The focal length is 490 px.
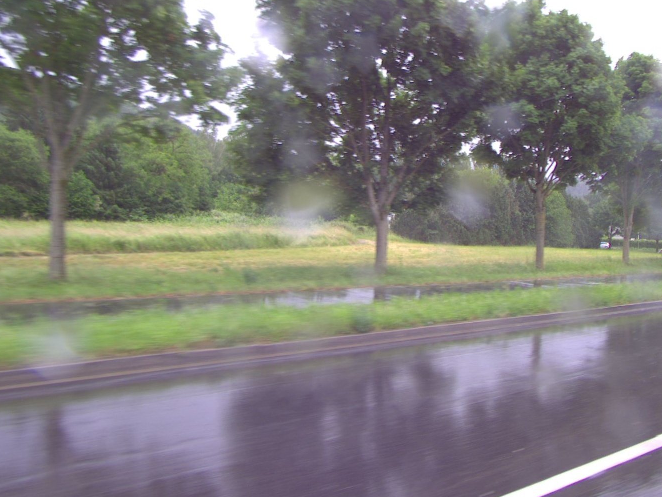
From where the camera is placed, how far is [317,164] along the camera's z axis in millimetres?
16484

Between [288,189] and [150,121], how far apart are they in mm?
4992

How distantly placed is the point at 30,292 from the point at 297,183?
8.40 m

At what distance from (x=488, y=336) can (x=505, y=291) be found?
179 centimetres

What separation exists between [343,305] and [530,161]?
646 inches

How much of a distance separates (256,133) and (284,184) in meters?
1.88

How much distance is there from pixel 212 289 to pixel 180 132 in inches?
173

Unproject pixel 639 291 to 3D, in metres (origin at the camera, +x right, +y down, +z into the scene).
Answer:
(8.51, 1.14, 12.95)

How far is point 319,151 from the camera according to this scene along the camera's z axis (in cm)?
1804

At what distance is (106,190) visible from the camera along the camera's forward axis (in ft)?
190

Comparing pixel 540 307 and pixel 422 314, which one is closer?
pixel 422 314

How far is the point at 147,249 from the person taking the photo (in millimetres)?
23991

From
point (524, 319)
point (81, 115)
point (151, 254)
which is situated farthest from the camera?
point (151, 254)

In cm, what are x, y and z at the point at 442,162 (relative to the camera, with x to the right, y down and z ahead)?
(397, -293, 1731)

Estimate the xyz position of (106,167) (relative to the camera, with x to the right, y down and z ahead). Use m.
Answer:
(-25.66, -8.92, 58.82)

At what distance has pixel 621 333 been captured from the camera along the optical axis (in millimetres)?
27525

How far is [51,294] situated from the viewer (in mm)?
9770

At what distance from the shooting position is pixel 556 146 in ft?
79.6

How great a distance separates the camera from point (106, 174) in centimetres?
5894

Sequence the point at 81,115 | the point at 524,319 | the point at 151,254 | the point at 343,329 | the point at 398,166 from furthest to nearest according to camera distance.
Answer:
1. the point at 151,254
2. the point at 398,166
3. the point at 81,115
4. the point at 524,319
5. the point at 343,329

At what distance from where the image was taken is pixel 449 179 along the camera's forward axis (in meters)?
18.4

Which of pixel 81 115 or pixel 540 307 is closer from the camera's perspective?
pixel 540 307

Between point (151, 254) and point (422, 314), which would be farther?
point (151, 254)
